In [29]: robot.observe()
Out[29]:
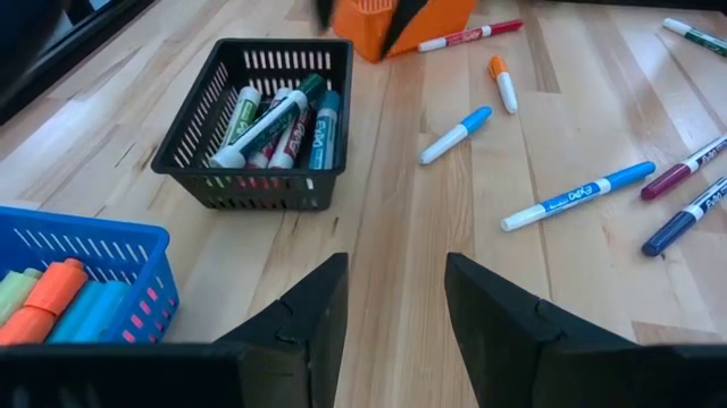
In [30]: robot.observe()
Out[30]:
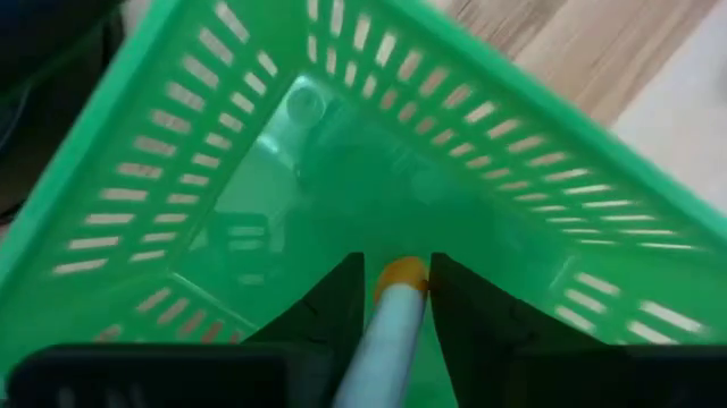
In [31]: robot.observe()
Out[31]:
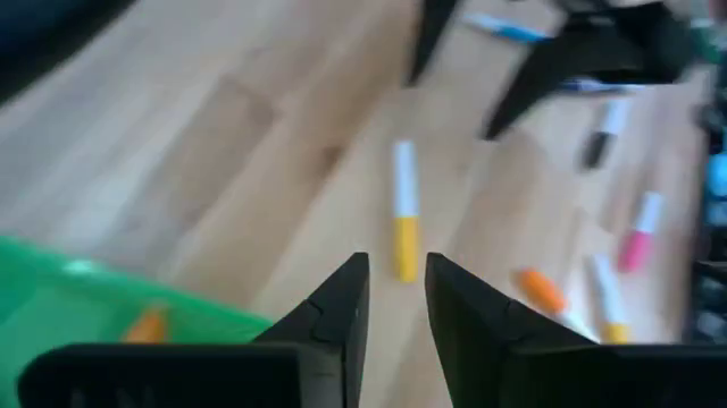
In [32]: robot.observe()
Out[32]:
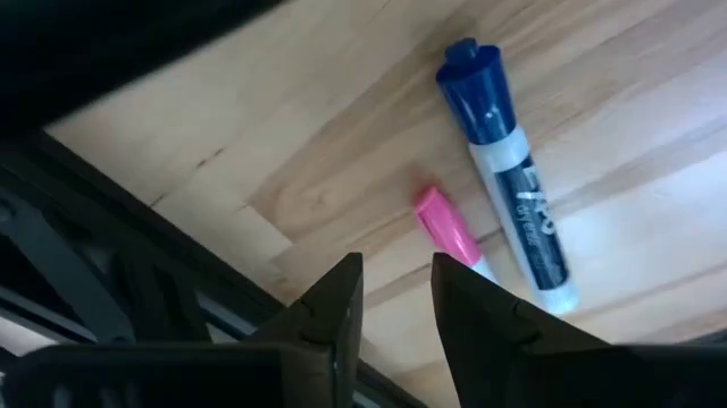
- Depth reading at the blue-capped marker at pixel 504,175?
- Roughly 114 millimeters.
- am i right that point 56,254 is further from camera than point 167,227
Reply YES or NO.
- NO.
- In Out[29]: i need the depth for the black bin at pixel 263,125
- Roughly 258 millimeters.
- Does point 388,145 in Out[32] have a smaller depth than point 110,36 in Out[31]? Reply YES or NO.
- YES.
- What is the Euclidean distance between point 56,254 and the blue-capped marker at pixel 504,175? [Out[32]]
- Roughly 144 millimeters.
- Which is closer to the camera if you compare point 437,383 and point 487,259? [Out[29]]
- Point 437,383.
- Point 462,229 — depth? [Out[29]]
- Roughly 248 millimeters.
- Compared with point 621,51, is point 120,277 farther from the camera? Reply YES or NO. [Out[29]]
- NO.
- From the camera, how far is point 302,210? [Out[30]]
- Roughly 129 millimeters.
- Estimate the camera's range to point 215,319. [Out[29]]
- Roughly 209 millimeters.
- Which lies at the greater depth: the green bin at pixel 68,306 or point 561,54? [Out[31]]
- Point 561,54.
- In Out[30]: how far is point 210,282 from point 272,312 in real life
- Roughly 24 millimeters.
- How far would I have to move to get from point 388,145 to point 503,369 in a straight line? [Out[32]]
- Roughly 80 millimeters.
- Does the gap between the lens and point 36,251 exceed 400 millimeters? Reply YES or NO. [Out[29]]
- NO.
